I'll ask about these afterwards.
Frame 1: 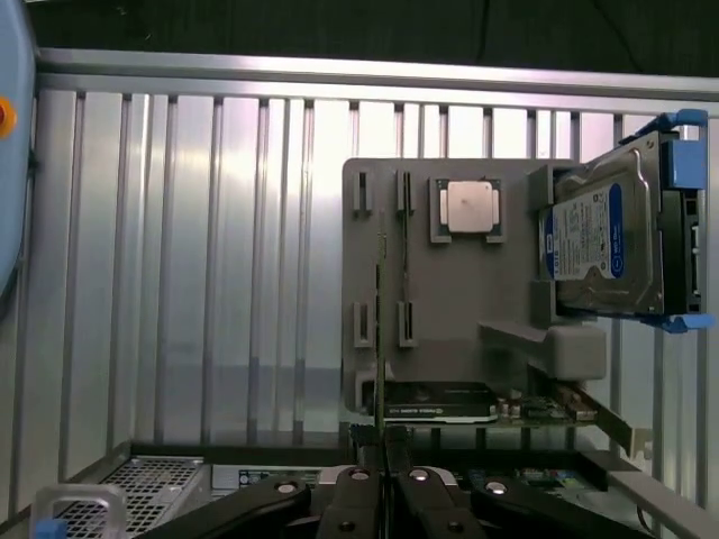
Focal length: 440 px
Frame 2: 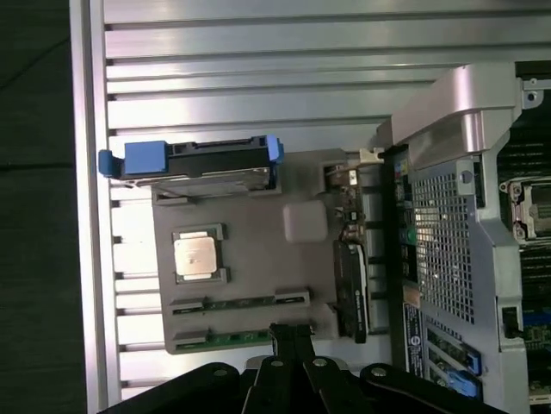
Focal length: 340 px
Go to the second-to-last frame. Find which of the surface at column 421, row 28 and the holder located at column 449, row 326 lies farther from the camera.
the surface at column 421, row 28
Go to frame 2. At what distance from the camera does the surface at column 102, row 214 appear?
37.5 cm
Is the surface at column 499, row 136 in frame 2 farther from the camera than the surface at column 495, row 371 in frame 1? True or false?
false
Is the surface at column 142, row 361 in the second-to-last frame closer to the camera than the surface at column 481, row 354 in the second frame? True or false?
false
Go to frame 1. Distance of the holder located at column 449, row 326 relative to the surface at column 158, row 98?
32.1 cm
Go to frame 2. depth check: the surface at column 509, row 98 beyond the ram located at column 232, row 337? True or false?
false
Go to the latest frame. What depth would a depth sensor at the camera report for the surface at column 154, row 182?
23.6 cm
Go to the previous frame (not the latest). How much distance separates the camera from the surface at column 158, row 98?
38.3 cm
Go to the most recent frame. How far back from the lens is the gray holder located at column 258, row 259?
37.0 cm
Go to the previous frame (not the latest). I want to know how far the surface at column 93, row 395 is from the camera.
37.4 cm
